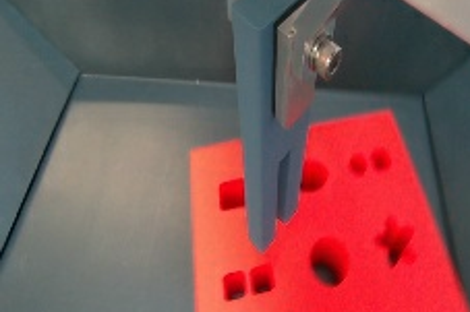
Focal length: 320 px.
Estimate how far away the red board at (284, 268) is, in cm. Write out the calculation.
Physical span ≈ 23.3 cm
Edges: (194, 272), (451, 262)
Apparent span = √((451 − 194)² + (272 − 262)²) = 257 px
Distance = focal length × physical span ÷ apparent span = 320 × 23.3 ÷ 257 = 29.0 cm
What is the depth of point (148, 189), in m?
0.39
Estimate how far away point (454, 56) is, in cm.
40.1
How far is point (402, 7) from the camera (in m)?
0.38
